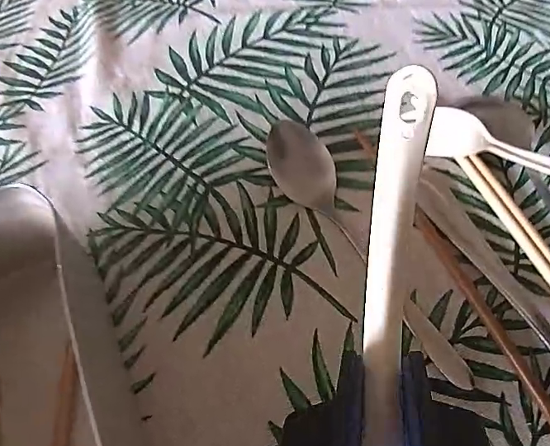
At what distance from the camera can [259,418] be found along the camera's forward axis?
18.3 centimetres

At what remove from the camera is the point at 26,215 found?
0.631ft

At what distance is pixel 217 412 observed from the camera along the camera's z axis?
186mm

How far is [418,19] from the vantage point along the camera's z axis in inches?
11.83

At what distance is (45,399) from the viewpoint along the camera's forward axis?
0.190 m

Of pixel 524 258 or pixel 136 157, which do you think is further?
pixel 136 157

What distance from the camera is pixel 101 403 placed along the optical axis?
0.147 meters

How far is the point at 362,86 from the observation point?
0.269 metres

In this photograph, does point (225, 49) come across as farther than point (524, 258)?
Yes

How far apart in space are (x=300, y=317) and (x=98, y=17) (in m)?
0.259

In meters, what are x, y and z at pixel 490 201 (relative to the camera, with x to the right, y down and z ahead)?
(0.099, -0.010, 0.219)

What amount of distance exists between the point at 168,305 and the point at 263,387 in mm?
53

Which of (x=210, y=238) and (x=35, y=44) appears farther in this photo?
(x=35, y=44)

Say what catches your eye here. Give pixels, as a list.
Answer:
- rice paddle [395,208]

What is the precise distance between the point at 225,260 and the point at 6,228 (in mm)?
98

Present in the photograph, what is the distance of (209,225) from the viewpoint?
0.230 metres

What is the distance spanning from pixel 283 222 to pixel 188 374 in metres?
0.079

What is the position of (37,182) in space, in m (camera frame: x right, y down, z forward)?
(-0.129, -0.022, 0.252)
